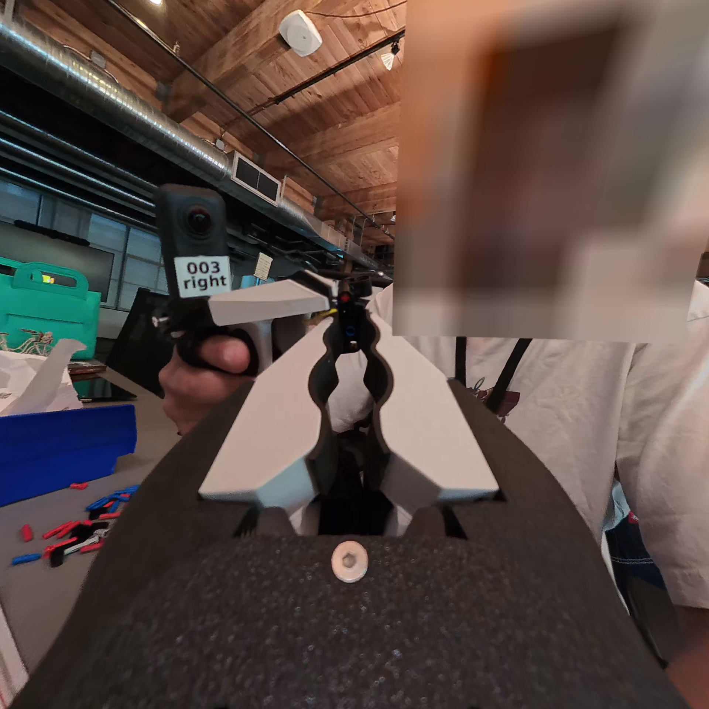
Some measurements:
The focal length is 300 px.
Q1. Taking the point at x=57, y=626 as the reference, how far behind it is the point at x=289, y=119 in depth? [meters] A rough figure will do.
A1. Roughly 3.4 m.

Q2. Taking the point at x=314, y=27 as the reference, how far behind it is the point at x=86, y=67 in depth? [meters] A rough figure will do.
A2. Roughly 0.4 m.

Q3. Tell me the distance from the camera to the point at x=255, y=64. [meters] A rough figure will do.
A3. 2.5 m from the camera.

